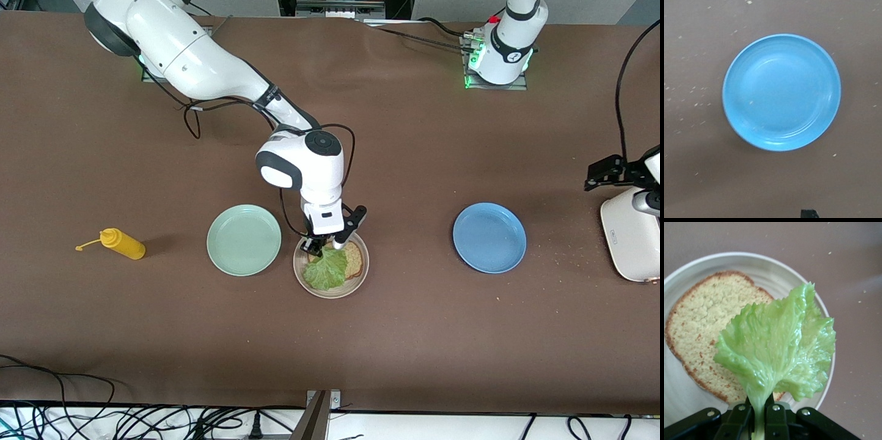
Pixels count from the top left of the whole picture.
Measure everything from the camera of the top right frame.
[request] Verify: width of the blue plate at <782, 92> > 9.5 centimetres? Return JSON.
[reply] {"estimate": true}
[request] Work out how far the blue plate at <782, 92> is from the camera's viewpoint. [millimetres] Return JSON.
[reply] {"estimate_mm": 508}
